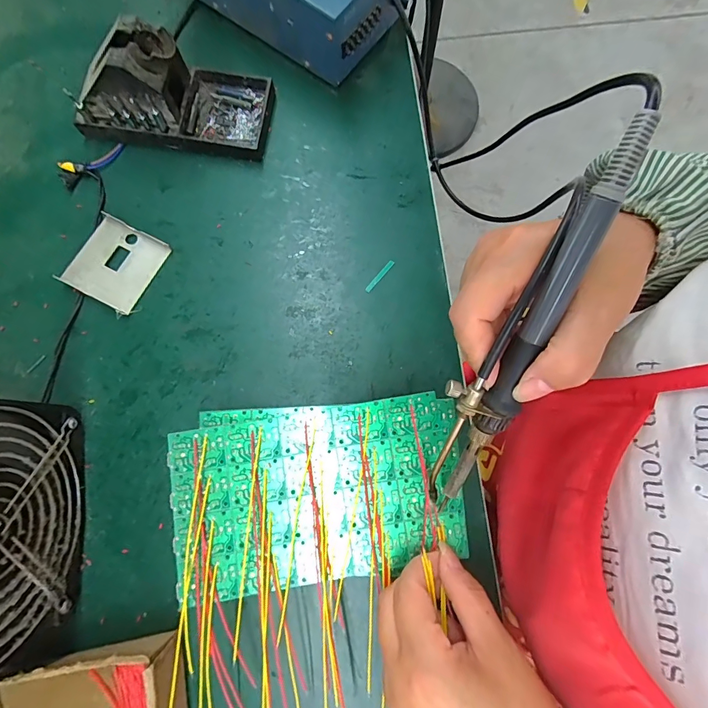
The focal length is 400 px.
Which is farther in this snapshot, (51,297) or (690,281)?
(51,297)

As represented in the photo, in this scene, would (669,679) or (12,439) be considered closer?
(669,679)

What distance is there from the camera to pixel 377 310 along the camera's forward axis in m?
0.334

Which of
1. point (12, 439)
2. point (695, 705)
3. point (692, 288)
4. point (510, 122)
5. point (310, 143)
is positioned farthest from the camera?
point (510, 122)

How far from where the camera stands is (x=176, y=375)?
0.324 meters

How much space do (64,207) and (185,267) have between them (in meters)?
0.122

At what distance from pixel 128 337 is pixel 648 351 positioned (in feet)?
1.200

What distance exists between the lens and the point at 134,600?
0.293 m

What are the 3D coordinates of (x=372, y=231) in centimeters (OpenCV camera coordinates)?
(1.6, -11.0, 35.2)

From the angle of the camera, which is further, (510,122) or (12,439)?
(510,122)

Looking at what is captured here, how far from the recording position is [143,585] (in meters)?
0.295

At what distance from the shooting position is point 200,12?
401 millimetres

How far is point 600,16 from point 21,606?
7.286 feet

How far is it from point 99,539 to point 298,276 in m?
0.254

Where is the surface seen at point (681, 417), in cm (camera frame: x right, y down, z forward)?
(16.3, 3.1, 19.5)

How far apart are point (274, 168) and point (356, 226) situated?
0.311ft

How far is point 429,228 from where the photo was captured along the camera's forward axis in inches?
13.81

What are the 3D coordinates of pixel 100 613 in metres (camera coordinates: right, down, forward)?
(-0.182, 0.186, 0.291)

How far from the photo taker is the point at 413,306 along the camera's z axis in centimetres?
33.4

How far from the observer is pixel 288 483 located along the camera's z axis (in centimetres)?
25.6

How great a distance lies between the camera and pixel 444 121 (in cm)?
128.0

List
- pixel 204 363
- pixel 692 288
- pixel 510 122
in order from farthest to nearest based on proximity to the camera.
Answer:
pixel 510 122
pixel 204 363
pixel 692 288
